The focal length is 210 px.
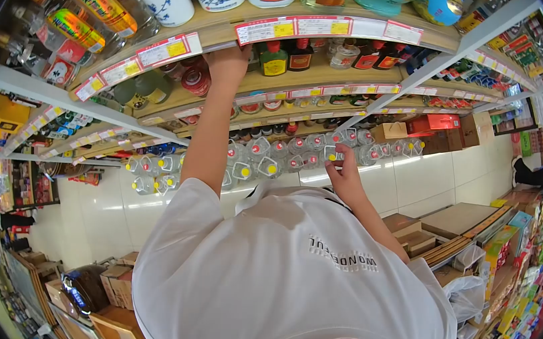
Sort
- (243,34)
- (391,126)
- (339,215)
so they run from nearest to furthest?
1. (243,34)
2. (339,215)
3. (391,126)

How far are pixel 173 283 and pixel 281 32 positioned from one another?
35.2 cm

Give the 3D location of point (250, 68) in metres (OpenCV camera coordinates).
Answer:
(-0.060, -0.291, 0.542)

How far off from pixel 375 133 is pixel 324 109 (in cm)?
61.4

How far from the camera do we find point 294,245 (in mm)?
240

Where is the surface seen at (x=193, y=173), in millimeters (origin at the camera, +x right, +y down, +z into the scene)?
(-158, 9, 399)

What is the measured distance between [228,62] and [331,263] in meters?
0.38

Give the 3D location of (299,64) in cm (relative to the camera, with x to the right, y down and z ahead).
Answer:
(7.4, -27.9, 49.1)

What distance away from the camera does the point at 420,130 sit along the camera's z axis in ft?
3.62

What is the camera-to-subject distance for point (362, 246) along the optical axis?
10.83 inches

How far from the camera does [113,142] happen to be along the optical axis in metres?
0.84

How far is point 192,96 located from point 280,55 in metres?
0.28

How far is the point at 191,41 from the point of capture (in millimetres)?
254

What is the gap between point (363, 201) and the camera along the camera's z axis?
408 millimetres

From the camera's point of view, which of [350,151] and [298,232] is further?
[350,151]

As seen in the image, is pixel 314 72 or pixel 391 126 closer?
pixel 314 72

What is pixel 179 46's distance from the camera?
0.26 m

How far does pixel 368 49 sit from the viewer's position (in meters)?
0.44

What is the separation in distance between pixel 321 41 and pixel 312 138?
0.86 meters

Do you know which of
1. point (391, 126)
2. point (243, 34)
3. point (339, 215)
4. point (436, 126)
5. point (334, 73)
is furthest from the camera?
point (391, 126)

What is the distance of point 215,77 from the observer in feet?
1.22

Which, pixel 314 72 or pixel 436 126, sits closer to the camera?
pixel 314 72

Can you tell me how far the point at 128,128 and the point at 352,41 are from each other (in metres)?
0.72
